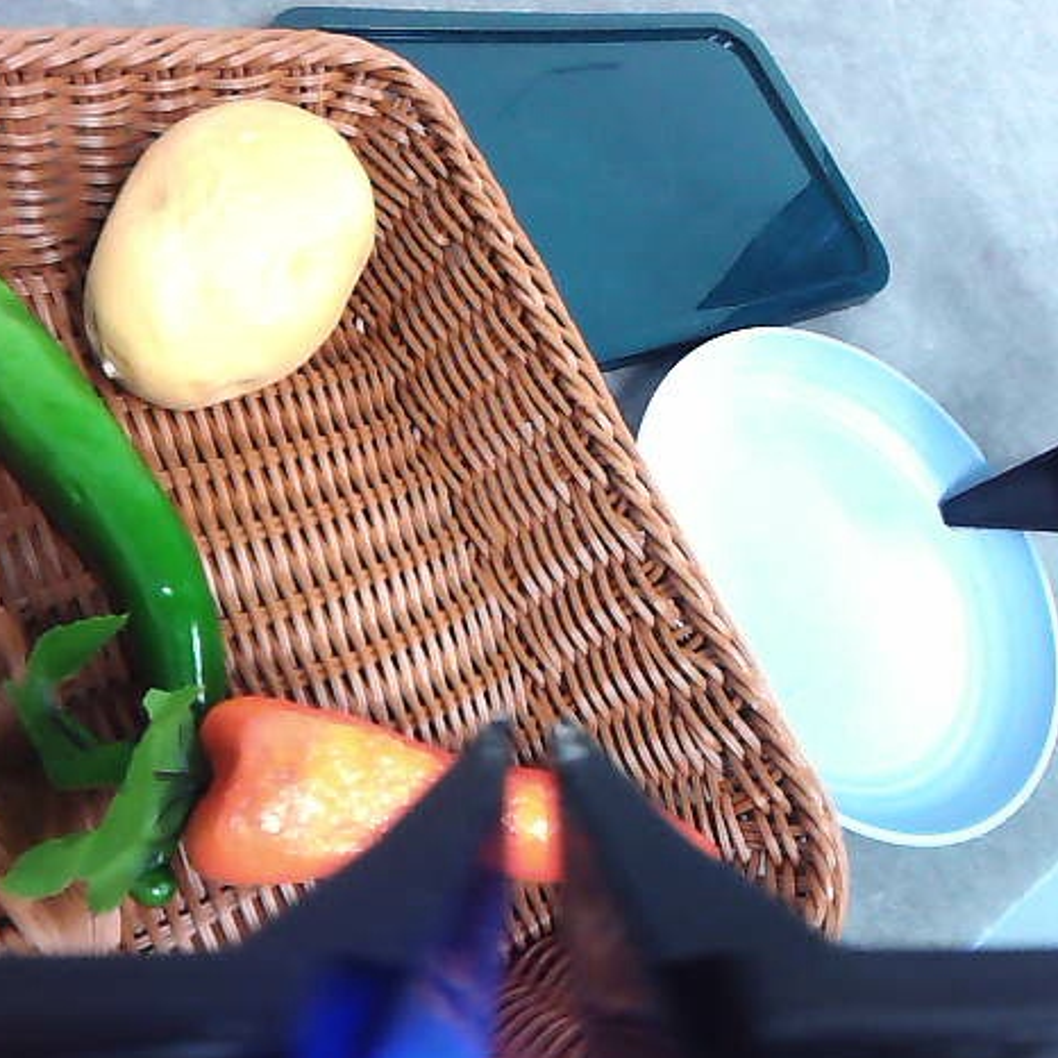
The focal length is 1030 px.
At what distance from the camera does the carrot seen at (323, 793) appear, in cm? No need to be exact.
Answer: 22 centimetres
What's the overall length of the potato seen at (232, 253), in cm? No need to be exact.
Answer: 9 centimetres
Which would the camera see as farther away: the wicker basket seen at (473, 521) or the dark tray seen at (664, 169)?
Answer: the dark tray
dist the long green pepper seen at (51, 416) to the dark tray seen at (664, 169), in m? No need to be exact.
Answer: 0.30 metres
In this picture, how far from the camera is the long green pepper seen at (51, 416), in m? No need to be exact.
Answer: 0.24 metres
